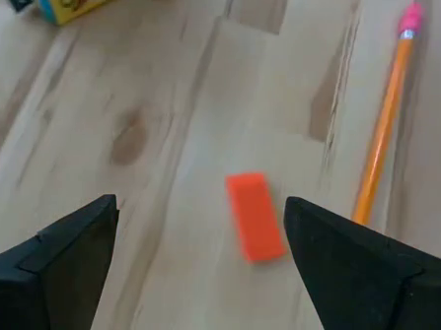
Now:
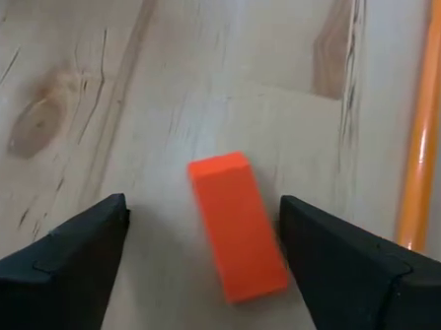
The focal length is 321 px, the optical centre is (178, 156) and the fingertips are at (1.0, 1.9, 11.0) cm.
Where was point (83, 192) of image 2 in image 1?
[159, 192]
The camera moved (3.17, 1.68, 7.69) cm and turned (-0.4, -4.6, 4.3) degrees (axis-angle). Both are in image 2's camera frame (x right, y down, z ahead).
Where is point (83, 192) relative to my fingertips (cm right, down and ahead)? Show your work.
Same point in image 1: (159, 192)
Lens distortion: small
Corrected for the turn = (159, 192) rotated by (0.4, 4.6, -4.3) degrees = (187, 190)
Parallax in x = 187 - 83 = 104 px
Pixels from centre = 187 - 178 = 9 px
Depth = (focal length * move right - pixels from centre * move ahead) / parallax = (321 * 3.17 - 9 * 7.69) / 104 = (1017.57 - 69.21) / 104 = 948.36 / 104 = 9.1 cm
Right of the camera = (x - centre x) * depth / focal length = (83 - 178) * 9.1 / 321 = -2.7 cm
Down from the camera = (y - centre y) * depth / focal length = (192 - 156) * 9.1 / 321 = 1.0 cm
From the fingertips = (right, down, depth) - fingertips = (-2.7, 1.0, 9.1) - (1.0, 1.9, 11.0) = (-3.7, -0.9, -1.9) cm
Would closing now pinch that exact spot? maybe
